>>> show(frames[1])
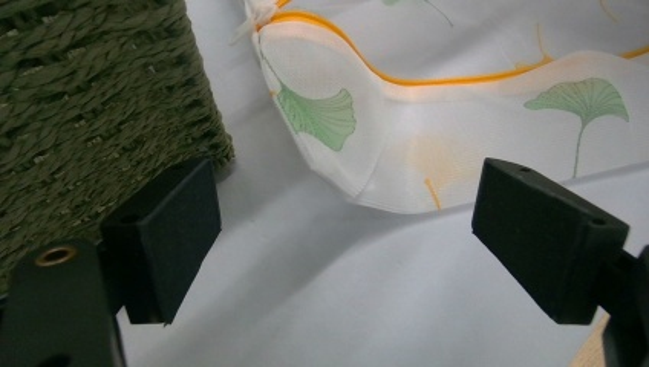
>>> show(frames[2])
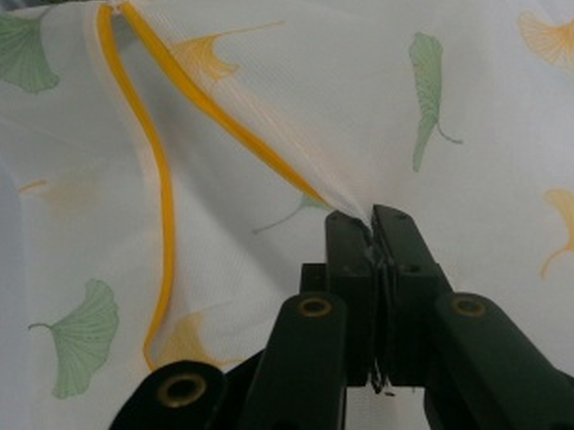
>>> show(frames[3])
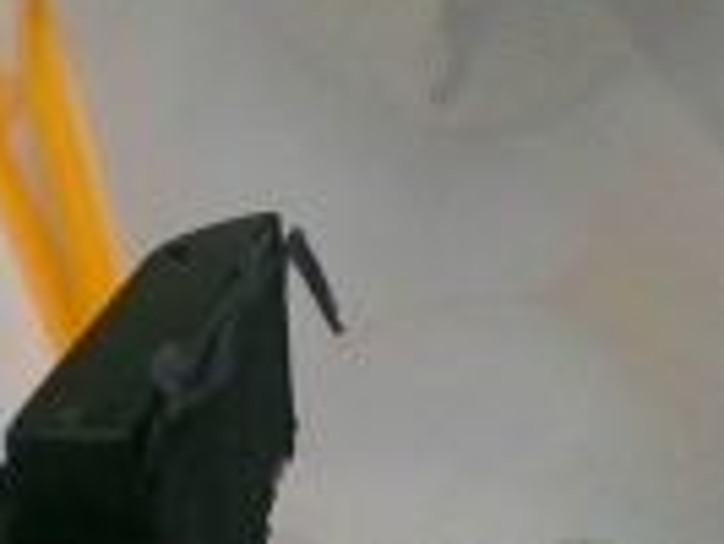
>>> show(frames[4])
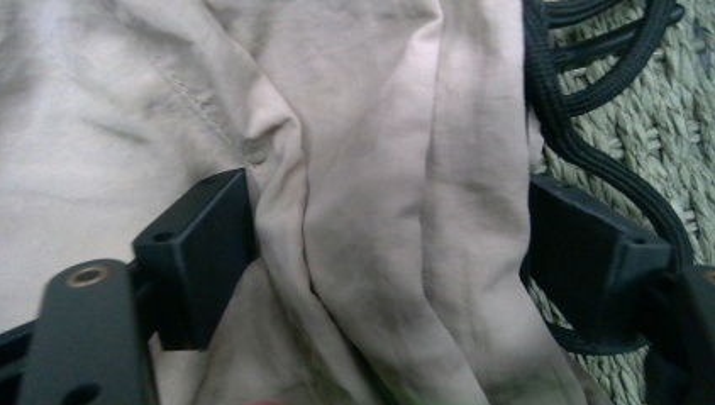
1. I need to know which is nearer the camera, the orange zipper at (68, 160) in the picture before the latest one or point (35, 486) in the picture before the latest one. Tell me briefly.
point (35, 486) in the picture before the latest one
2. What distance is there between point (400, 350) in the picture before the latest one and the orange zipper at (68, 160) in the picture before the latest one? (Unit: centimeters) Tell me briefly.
~6.8cm
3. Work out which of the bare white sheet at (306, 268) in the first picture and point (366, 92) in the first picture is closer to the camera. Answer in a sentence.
The nearer one is the bare white sheet at (306, 268) in the first picture.
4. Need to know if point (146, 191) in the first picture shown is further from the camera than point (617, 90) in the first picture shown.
No.
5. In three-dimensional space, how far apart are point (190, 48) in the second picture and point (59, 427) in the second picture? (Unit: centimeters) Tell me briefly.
approx 21.4cm
